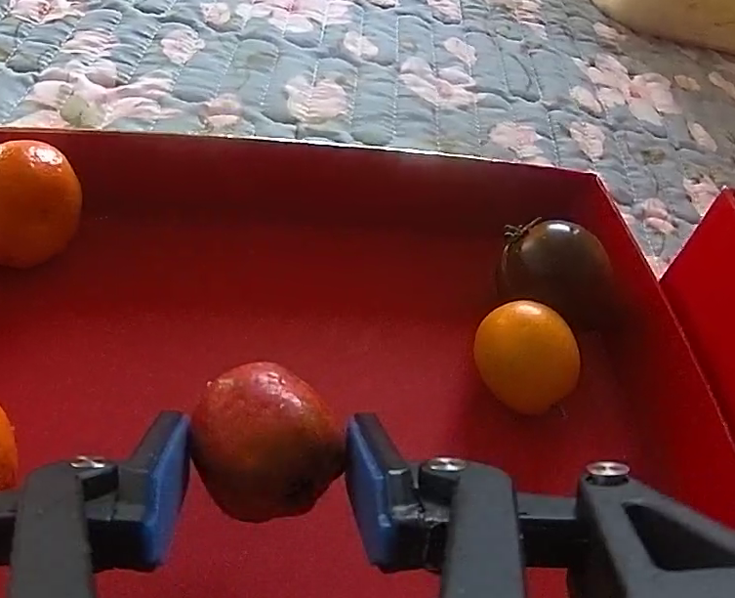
Query: Between the reddish fruit at 266,441 and the small yellow-orange fruit at 525,356, what's closest to the camera? Use a full sentence.
Result: Of the reddish fruit at 266,441 and the small yellow-orange fruit at 525,356, the shallower in depth is the reddish fruit.
Query: Between the dark tomato at 552,258 and the spot at 35,20, what's closest to the camera? Use a full sentence.
Result: Of the dark tomato at 552,258 and the spot at 35,20, the shallower in depth is the dark tomato at 552,258.
Query: Between the spot at 497,519 and the red box at 250,273, what's closest to the camera? Use a full sentence.
Result: Of the spot at 497,519 and the red box at 250,273, the shallower in depth is the spot at 497,519.
Query: Between the spot at 595,429 and the spot at 146,95, what's closest to the camera? Use a full sentence.
Result: Of the spot at 595,429 and the spot at 146,95, the shallower in depth is the spot at 595,429.
Query: Between the spot at 103,434 and the spot at 82,143, what's closest to the camera? Use a full sentence.
Result: Of the spot at 103,434 and the spot at 82,143, the shallower in depth is the spot at 103,434.
Query: Quick one: depth of the spot at 26,326? Use a full sentence.
Result: The spot at 26,326 appears at a camera distance of 0.196 m.
